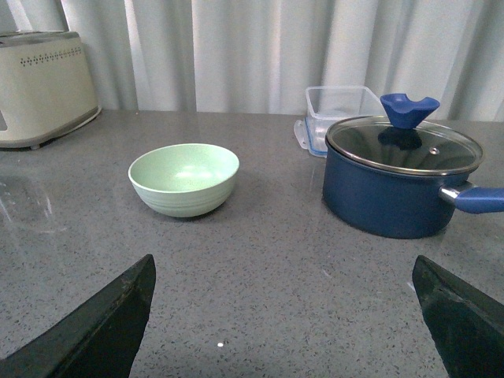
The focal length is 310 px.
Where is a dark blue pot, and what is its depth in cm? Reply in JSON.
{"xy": [382, 202], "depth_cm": 33.6}
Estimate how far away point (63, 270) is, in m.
0.314
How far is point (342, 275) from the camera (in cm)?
30.9
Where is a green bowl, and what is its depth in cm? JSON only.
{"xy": [181, 180], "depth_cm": 44.5}
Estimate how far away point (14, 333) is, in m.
0.253
